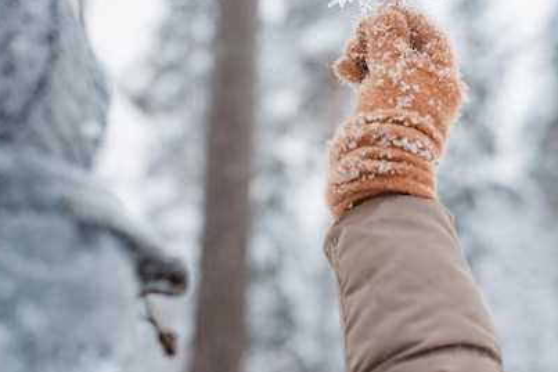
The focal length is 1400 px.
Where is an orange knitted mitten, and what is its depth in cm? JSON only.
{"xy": [393, 108], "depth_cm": 112.0}
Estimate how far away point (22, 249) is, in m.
0.805
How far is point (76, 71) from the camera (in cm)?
87.8
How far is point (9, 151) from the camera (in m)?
0.826
